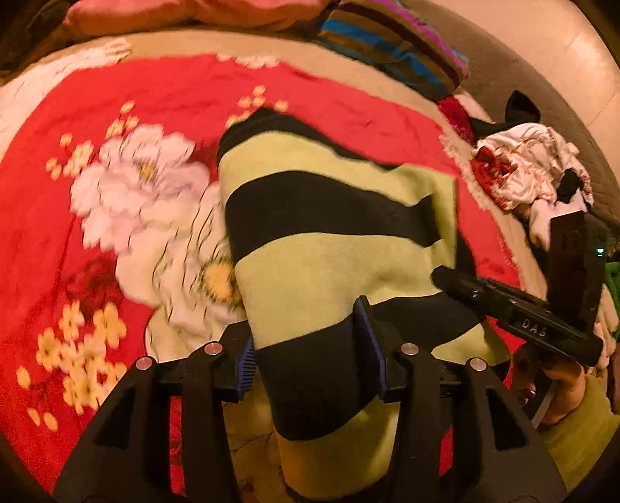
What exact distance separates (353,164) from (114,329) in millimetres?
212

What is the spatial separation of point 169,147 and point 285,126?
13.3cm

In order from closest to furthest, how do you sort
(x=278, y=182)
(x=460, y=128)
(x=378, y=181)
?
(x=278, y=182)
(x=378, y=181)
(x=460, y=128)

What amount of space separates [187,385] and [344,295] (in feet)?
0.26

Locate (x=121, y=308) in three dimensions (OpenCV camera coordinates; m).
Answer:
(-0.134, 0.044, 0.126)

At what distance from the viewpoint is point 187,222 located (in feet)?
0.58

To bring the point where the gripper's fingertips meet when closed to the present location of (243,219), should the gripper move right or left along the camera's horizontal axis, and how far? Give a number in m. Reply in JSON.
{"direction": "left", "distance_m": 0.034}

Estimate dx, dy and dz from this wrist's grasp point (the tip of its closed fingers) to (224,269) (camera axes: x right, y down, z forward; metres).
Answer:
(-0.064, -0.017, 0.040)

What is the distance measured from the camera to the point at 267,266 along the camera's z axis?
10.6cm

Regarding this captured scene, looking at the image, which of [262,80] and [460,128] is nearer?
[262,80]

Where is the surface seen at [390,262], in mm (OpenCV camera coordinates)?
(46, 9, 132)

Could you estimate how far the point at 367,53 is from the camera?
605mm

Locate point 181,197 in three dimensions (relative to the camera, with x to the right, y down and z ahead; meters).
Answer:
(-0.112, -0.043, 0.183)

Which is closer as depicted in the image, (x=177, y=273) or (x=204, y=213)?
(x=177, y=273)

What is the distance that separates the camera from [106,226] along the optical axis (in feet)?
0.47

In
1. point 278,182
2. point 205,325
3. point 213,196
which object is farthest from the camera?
point 213,196

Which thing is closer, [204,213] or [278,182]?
[278,182]

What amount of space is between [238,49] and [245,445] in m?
0.65

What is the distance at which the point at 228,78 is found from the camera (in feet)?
0.90

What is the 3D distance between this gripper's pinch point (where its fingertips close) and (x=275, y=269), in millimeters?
38

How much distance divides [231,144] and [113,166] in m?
0.14

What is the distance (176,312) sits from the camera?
0.469 ft

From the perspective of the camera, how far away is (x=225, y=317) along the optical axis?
155 millimetres

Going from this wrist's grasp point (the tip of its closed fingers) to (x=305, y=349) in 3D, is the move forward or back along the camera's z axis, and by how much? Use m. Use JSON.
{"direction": "back", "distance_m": 0.039}

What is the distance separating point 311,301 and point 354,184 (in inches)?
3.43

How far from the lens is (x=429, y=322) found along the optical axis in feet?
0.41

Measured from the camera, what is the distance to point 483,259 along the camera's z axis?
1.040 ft
